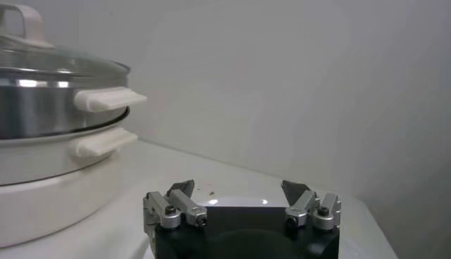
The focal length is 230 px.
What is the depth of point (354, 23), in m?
0.463
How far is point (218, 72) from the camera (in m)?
0.564
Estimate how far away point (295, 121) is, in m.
0.544
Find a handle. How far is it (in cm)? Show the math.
Position in the image: (94, 145)
Endpoints: (70, 151), (134, 134)
Span in pixels = sqrt((134 - 70)**2 + (151 - 134)**2) = 66 px
True span ~ 8.8 cm
Depth = focal length * true span / span in pixels = 230 * 8.8 / 66 = 30.7 cm
